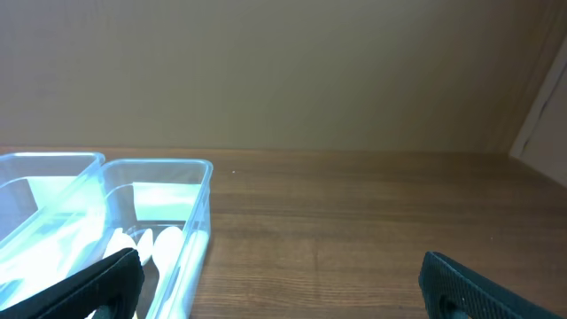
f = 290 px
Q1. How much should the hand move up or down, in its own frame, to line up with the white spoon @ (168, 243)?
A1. Down 0.164 meters

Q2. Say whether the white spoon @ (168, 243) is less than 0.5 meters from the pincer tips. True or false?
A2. True

